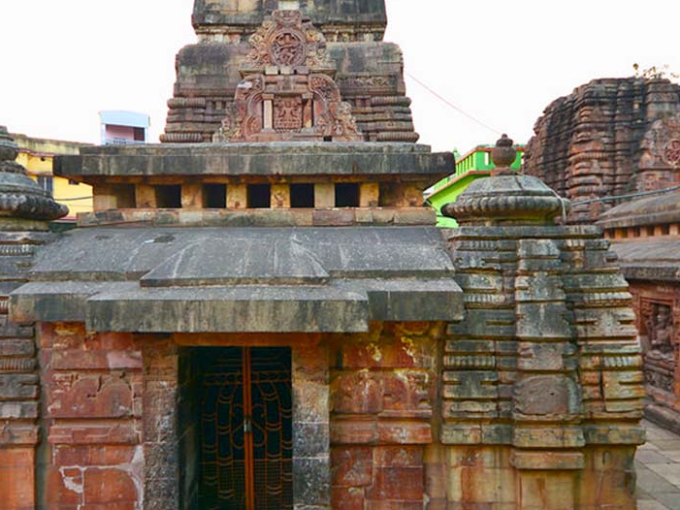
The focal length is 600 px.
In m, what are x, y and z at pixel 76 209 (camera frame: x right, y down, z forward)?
(-14.09, -2.41, 31.04)

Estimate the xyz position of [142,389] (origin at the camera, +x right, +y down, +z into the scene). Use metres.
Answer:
(-2.01, 1.35, 5.94)

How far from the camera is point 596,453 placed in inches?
237

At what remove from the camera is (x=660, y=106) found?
17.3 m

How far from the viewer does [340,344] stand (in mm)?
6058

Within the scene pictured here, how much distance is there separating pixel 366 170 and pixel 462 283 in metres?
2.22

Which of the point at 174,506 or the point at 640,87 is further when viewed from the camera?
the point at 640,87

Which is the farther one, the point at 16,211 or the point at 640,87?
the point at 640,87

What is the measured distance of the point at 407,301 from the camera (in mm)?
5553

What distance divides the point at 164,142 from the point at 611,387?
303 inches

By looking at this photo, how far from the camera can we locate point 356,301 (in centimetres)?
519

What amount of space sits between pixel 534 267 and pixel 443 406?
1648 mm

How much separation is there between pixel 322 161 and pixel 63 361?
3797 mm

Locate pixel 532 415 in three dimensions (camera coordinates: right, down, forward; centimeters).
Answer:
(181, 152, 580)

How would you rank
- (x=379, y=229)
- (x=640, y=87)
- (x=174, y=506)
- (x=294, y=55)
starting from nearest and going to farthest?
(x=174, y=506) < (x=379, y=229) < (x=294, y=55) < (x=640, y=87)

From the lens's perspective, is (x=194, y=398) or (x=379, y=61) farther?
(x=379, y=61)

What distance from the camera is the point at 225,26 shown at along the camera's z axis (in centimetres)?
1167

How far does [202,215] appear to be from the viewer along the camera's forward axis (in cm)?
750

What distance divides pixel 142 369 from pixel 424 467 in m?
3.02

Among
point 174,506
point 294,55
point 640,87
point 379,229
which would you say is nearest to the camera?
point 174,506

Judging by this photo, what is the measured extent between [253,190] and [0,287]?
10.7 feet

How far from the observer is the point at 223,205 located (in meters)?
7.94

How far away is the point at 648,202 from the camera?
14524mm
